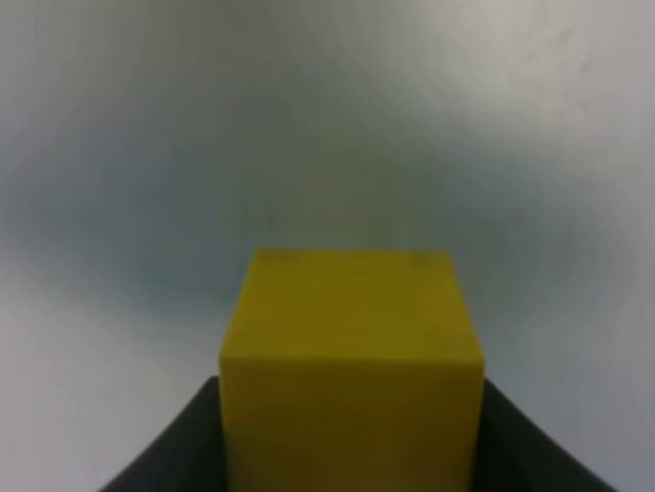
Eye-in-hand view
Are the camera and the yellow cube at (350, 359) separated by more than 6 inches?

Nope

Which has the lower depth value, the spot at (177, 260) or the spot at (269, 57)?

spot at (269, 57)

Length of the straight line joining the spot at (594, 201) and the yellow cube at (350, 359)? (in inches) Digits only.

3

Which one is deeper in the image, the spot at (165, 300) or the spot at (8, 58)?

spot at (165, 300)

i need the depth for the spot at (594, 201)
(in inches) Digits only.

6

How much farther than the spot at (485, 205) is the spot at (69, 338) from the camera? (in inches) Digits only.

1

